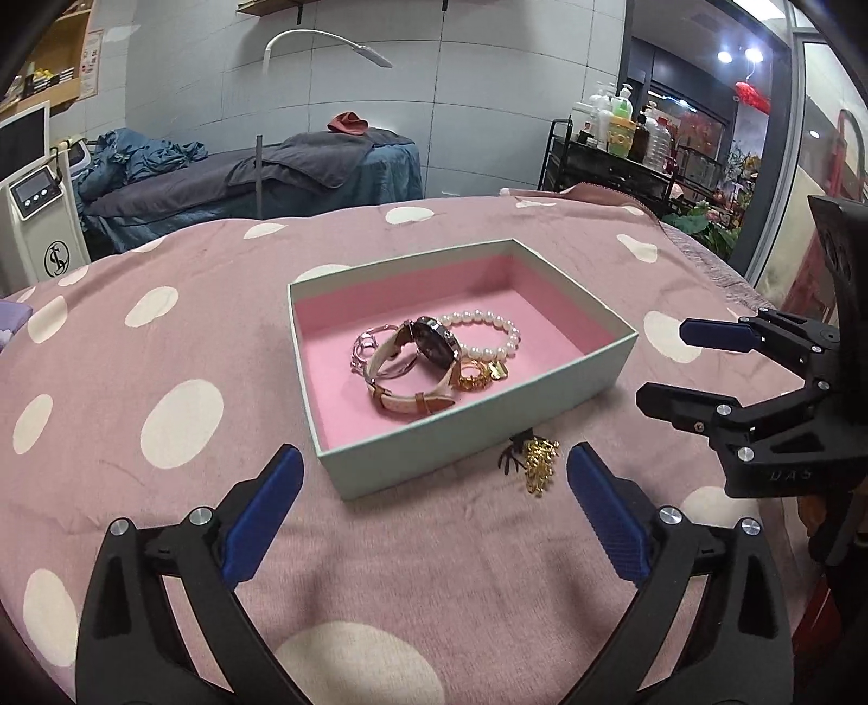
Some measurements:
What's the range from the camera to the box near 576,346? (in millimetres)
245 millimetres
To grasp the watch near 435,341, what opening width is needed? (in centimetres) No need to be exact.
6 centimetres
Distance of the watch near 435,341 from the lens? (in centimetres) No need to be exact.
21 centimetres
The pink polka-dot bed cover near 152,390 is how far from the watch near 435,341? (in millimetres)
214 millimetres
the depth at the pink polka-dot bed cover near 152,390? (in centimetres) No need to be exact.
18 centimetres
